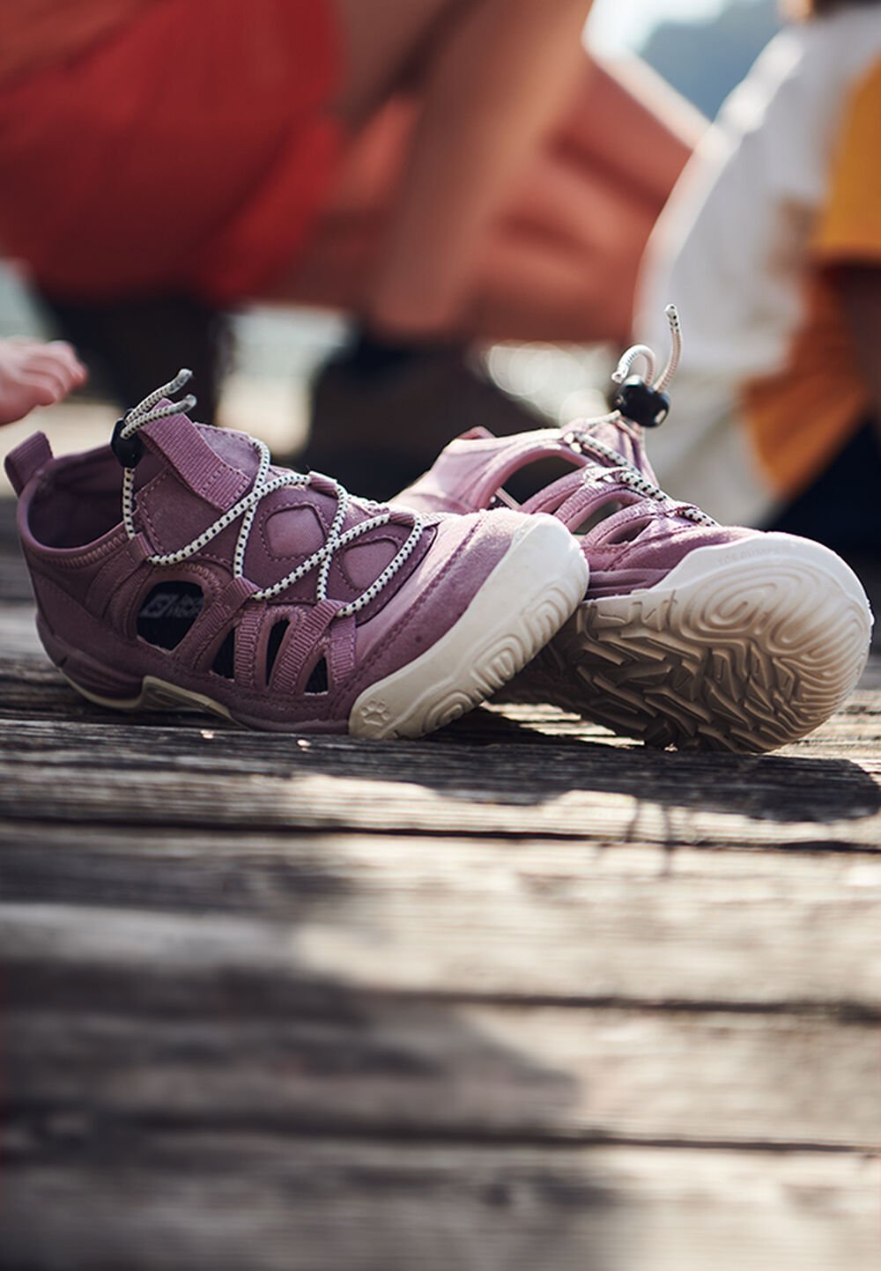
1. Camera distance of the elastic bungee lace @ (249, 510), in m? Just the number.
0.655
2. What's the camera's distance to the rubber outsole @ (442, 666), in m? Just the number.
0.636
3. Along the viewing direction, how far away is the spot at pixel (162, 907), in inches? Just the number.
20.3
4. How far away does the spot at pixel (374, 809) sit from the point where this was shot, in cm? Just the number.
57.8
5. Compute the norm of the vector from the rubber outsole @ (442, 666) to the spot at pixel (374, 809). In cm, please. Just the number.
7.3
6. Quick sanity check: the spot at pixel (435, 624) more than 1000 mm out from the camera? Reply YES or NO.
NO
